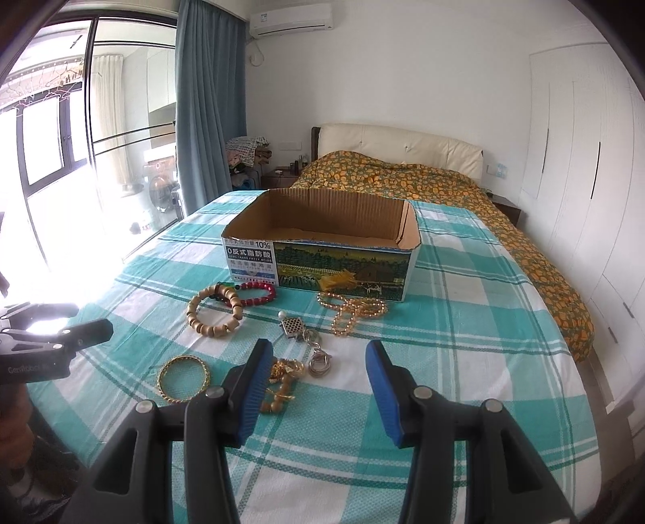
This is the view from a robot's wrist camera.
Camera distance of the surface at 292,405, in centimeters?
about 22 cm

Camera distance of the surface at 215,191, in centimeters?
about 181 cm

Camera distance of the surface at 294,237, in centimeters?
about 50 cm

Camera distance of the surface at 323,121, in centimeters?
about 215 cm

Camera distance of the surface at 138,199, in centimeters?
about 225 cm

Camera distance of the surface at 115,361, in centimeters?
about 24 cm

